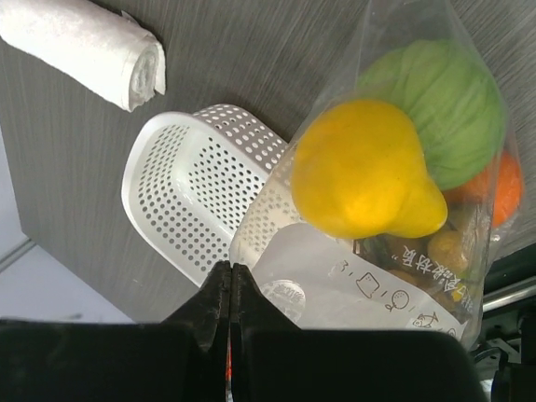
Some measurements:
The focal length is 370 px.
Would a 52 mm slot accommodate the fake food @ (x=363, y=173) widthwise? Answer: No.
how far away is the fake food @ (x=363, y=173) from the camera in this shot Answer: Around 17.3 cm.
